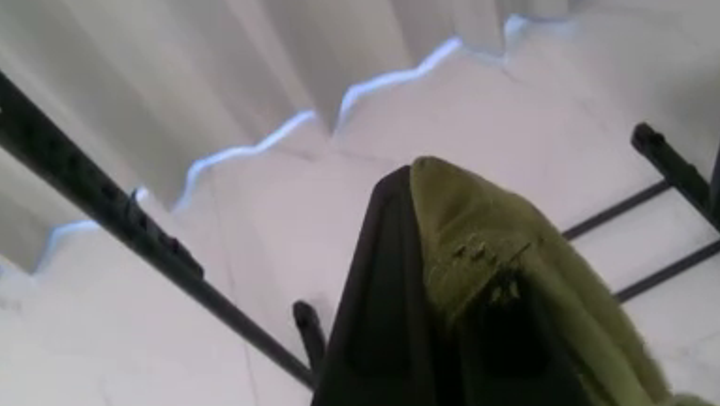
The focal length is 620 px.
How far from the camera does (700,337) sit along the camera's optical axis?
91.2 centimetres

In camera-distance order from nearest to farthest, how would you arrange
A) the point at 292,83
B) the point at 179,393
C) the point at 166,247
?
1. the point at 166,247
2. the point at 179,393
3. the point at 292,83

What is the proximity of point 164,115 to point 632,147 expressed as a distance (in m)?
0.972

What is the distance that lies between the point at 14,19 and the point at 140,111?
30.7cm

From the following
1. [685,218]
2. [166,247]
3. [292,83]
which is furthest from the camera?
[292,83]

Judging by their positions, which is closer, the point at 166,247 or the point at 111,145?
the point at 166,247

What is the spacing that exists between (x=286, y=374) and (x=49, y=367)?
0.551 metres

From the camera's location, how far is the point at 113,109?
4.099 ft

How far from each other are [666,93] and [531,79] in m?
0.271

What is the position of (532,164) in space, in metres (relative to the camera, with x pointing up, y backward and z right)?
(0.075, -1.186, 0.342)

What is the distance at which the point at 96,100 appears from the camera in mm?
1215

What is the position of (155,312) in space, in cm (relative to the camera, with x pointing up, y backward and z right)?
(-23.1, -127.2, -42.5)

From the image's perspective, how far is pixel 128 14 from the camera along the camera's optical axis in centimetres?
114.0

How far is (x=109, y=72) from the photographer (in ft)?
3.996

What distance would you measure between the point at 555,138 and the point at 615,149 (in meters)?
0.116

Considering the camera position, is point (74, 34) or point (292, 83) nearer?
point (74, 34)

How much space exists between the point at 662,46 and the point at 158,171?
44.18 inches

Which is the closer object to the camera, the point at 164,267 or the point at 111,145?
the point at 164,267

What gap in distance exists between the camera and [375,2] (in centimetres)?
126.0

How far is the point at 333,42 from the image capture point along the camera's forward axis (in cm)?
130.9

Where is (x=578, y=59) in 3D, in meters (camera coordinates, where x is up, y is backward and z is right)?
(0.311, -1.302, 0.475)

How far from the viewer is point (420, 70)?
4.638 ft

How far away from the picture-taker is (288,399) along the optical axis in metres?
1.068
